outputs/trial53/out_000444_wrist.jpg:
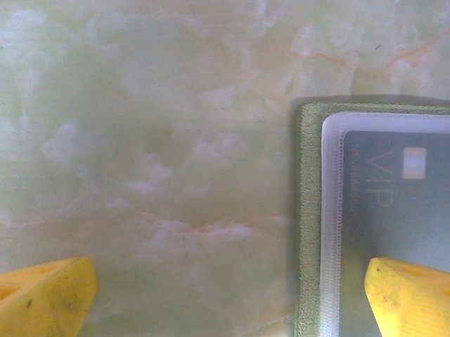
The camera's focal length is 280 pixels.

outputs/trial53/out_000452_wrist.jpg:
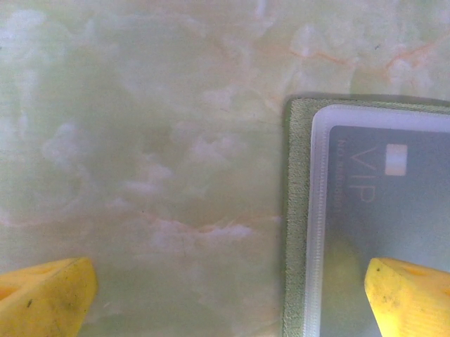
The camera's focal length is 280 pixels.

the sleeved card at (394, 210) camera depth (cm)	10.6
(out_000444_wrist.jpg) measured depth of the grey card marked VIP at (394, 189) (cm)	9.7
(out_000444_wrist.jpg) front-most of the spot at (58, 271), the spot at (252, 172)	spot at (58, 271)
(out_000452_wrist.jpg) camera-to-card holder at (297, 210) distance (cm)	10.3
